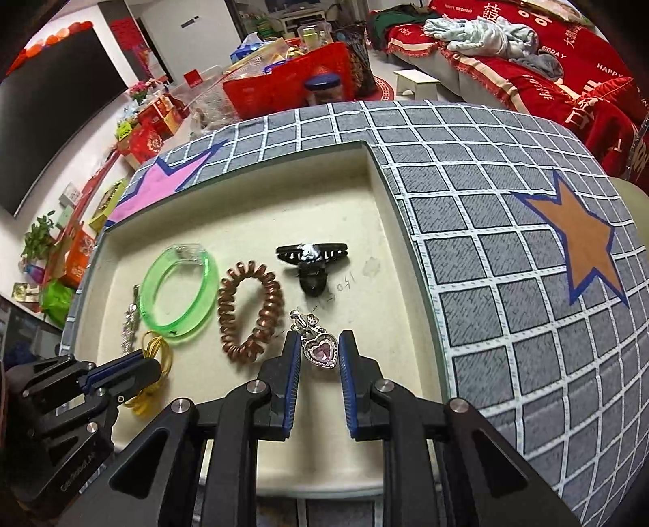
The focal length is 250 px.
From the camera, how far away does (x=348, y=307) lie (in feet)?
0.469

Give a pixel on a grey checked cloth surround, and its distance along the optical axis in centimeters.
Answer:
(487, 203), 15.9 centimeters

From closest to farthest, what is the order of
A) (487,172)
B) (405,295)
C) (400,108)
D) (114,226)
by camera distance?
1. (405,295)
2. (487,172)
3. (114,226)
4. (400,108)

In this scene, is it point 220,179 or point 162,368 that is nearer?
point 162,368

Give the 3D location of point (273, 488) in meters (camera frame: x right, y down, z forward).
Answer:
(-0.025, 0.118, 0.100)

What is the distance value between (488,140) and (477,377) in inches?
9.55

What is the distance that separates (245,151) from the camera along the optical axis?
0.855ft

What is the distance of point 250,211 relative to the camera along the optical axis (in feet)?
0.644

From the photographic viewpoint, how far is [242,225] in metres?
0.191

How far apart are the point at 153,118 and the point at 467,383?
265.0 centimetres

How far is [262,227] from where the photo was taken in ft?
0.607

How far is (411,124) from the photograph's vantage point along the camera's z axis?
0.746 ft

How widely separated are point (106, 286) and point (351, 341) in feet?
0.862

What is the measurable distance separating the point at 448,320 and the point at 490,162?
169mm

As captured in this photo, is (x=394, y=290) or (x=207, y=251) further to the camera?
(x=207, y=251)

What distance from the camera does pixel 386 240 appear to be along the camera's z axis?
160 mm

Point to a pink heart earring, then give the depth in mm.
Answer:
[320, 348], 129 mm

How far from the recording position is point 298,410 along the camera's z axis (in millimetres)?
120

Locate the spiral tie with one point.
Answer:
[248, 311]

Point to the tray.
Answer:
(251, 203)

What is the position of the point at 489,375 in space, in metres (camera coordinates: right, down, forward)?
(0.097, 0.055, 0.108)
